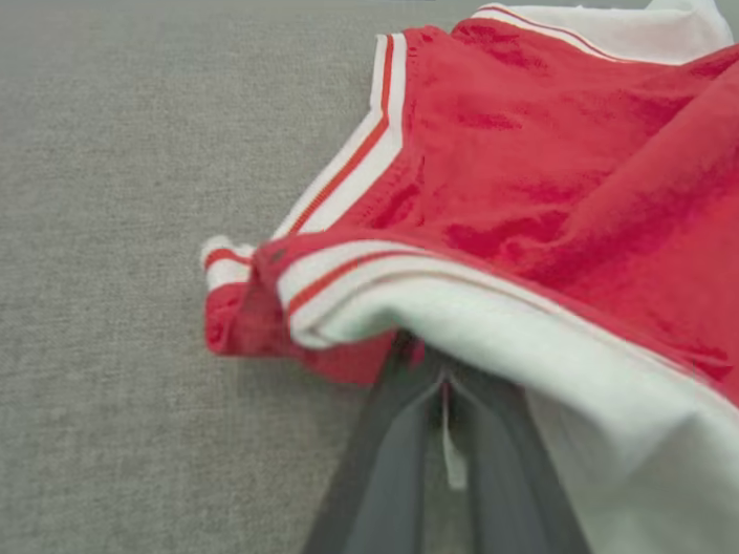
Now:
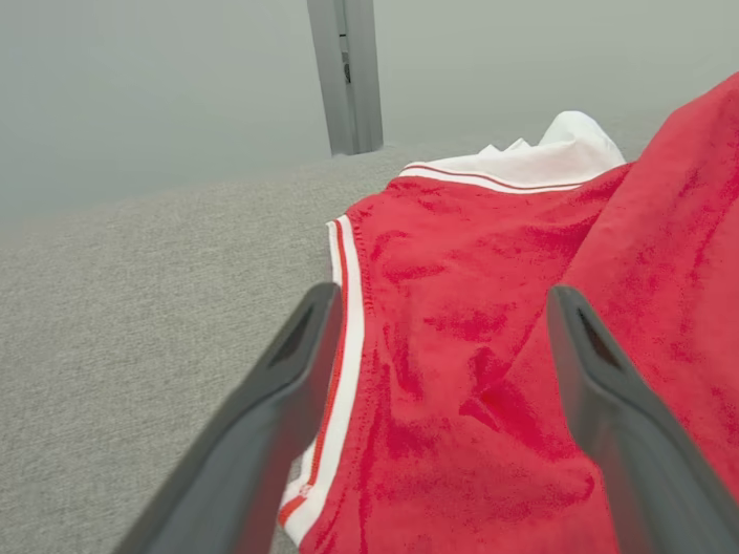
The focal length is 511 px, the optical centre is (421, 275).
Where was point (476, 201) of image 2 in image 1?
[560, 58]
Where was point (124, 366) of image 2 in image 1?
[107, 158]
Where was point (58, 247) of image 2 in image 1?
[49, 24]
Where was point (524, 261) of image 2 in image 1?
[616, 131]
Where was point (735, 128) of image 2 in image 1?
out of view
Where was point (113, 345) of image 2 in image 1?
[98, 134]
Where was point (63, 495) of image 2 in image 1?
[6, 289]
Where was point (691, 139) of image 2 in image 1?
out of view
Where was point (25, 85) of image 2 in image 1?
out of view
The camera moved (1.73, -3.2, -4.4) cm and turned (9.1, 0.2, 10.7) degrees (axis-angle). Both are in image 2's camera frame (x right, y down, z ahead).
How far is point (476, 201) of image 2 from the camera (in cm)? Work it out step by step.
Same point in image 1: (560, 58)
Lens distortion: small
With the camera's turn undone = (560, 58) rotated by (-9.1, -0.2, -10.7) degrees = (517, 128)
Shift in y = 128 − 201 = -73 px
Pixels from centre = 128 − 275 = -147 px
Depth = (focal length × move down − pixels from centre × move ahead) / shift = (511 × (-3.2) − (-147) × (-4.4)) / (-73) = (-1635.2 − 646.8) / (-73) = -2282 / (-73) = 31.3 cm
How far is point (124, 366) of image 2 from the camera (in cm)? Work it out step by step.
Same point in image 1: (107, 158)
Lens distortion: small
With the camera's turn undone = (107, 158) rotated by (-9.1, -0.2, -10.7) degrees = (100, 300)
Shift in y = 300 − 366 = -66 px
Pixels from centre = 300 − 275 = 25 px
Depth = (focal length × move down − pixels from centre × move ahead) / shift = (511 × (-3.2) − 25 × (-4.4)) / (-66) = (-1635.2 − (-110)) / (-66) = -1525.2 / (-66) = 23.1 cm
